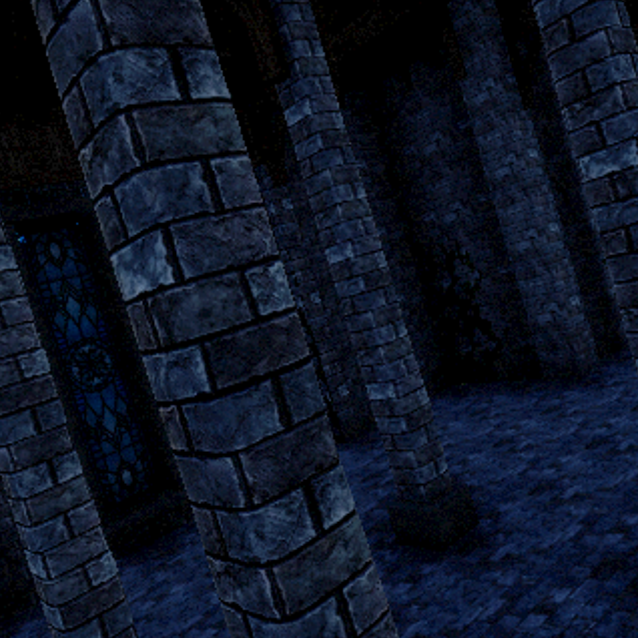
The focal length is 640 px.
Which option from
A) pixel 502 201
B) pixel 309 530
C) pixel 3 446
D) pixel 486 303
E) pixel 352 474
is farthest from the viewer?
pixel 486 303

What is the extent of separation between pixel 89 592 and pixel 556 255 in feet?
35.1

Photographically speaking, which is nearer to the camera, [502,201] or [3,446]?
[3,446]

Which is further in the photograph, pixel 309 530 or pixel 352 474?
pixel 352 474

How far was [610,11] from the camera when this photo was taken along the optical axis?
4.80 m

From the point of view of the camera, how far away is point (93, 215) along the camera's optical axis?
33.7 feet

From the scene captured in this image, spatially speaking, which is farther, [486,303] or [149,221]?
[486,303]

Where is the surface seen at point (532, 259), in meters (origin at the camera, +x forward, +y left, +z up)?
(12.76, -4.14, 1.15)

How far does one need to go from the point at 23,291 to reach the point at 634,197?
4611 millimetres

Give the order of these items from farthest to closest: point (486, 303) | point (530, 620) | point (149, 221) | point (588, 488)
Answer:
point (486, 303) → point (588, 488) → point (530, 620) → point (149, 221)

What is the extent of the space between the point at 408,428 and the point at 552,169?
28.5 ft

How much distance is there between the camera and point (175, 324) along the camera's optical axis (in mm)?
2201

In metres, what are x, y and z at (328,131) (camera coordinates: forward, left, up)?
(7.10, -0.09, 2.06)

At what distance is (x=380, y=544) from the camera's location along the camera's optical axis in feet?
25.5

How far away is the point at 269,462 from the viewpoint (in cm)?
225

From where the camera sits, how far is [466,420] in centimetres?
1204

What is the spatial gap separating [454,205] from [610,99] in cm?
931

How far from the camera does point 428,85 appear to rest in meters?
13.8

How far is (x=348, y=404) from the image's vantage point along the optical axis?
13.0 metres

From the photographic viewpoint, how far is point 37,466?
4.58 m

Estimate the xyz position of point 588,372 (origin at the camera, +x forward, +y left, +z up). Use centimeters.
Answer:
(1280, -523, -104)

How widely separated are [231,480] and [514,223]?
1165 centimetres

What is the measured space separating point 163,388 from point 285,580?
0.82 m
